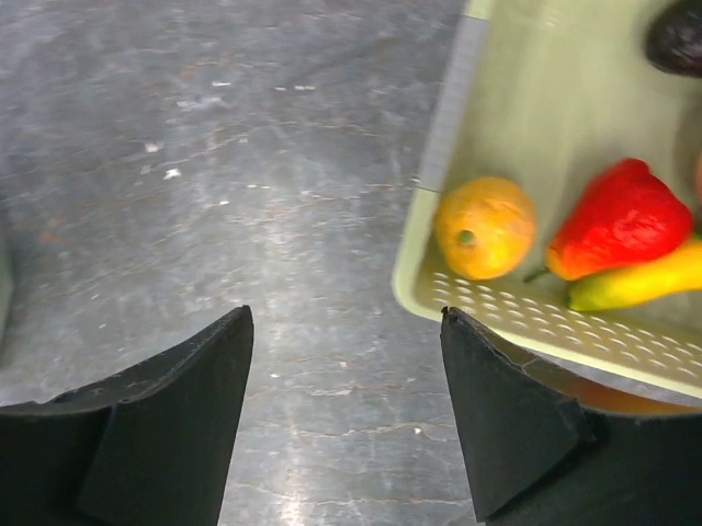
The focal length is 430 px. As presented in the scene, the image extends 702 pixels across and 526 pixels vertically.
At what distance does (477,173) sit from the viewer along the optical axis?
284mm

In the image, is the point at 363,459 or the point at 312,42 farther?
the point at 363,459

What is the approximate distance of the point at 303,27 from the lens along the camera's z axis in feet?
0.928

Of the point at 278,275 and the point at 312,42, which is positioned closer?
the point at 312,42

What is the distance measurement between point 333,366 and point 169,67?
254mm

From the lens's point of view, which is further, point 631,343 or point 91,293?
point 91,293

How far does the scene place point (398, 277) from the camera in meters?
0.225

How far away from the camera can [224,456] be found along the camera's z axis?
4.52 inches

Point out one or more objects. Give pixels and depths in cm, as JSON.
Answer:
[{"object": "pale green basket", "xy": [440, 143], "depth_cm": 20.5}, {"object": "dark eggplant", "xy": [675, 38], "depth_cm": 22.0}, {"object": "yellow banana", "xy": [647, 279], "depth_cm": 24.7}, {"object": "red fruit", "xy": [620, 220], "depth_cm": 22.4}]

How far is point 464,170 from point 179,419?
0.247 metres

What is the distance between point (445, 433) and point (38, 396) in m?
0.380

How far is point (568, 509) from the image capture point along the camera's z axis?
6.9 centimetres

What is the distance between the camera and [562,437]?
0.216ft

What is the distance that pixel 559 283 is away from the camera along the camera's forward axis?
287 millimetres

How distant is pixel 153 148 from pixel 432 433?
30.9cm

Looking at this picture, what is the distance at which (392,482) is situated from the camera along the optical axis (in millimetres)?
356

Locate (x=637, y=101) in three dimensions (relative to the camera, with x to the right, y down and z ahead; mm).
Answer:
(174, -99, 257)

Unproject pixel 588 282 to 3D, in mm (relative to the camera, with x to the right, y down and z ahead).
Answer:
(147, 11, 264)
